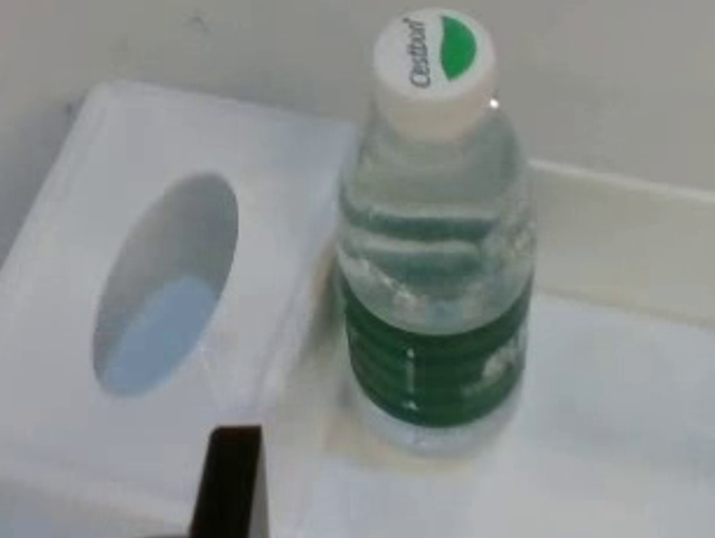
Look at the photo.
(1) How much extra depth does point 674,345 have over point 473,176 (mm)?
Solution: approximately 140 mm
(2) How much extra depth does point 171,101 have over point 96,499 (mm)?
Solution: approximately 82 mm
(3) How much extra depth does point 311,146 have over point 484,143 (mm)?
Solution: approximately 112 mm
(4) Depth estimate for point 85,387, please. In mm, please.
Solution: approximately 445 mm
